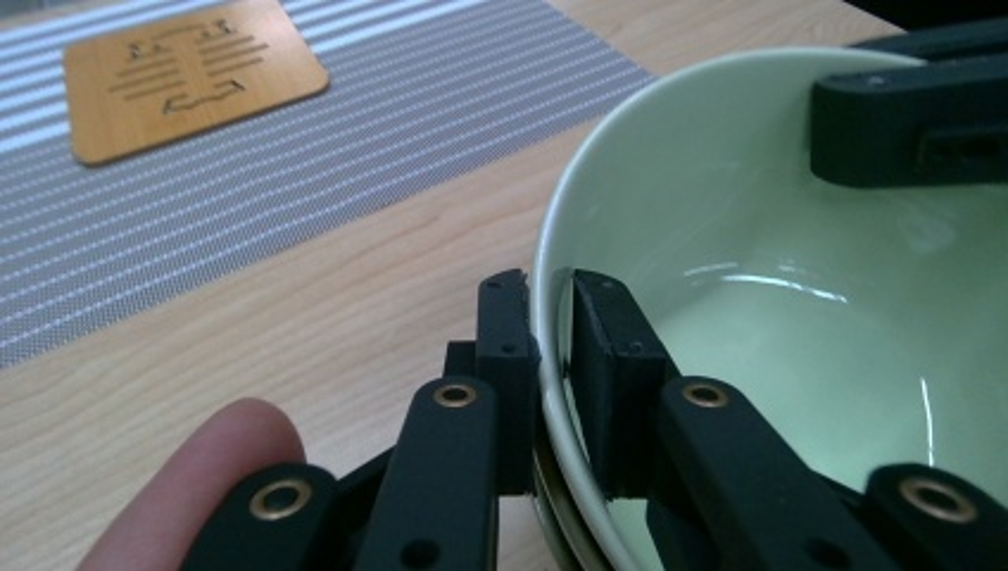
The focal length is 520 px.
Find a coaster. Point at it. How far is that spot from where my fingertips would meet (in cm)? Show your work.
Where the fingertips would meet: pixel (548, 320), depth ≈ 11.4 cm
Coaster: pixel (189, 74), depth ≈ 31.2 cm
Forward = object depth - fingertip depth = 31.2 - 11.4 = 19.8 cm
Right of the fingertips ≈ -20.2 cm
Down from the fingertips ≈ -13.6 cm
Distance = √(forward² + right² + down²) = √(19.8² + (-20.2)² + (-13.6)²) = 31.4 cm
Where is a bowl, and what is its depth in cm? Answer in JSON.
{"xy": [807, 331], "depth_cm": 16.5}
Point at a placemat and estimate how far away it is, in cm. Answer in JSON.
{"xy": [295, 179], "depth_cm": 25.9}
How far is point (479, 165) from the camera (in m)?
0.26
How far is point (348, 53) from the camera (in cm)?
32.8
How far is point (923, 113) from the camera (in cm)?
8.4
